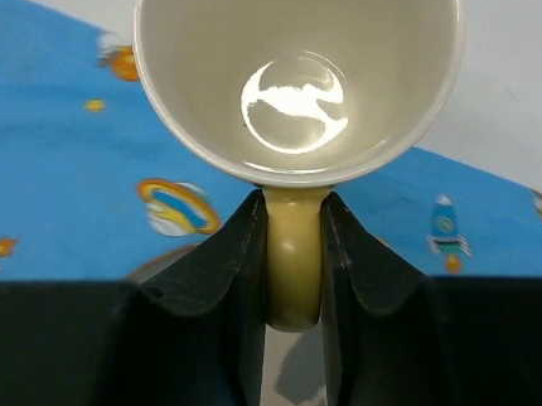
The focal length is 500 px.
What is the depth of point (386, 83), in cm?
14.9
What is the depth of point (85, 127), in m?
0.33
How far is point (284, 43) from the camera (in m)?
0.16
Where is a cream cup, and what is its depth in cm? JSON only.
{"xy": [298, 32], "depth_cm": 16.1}
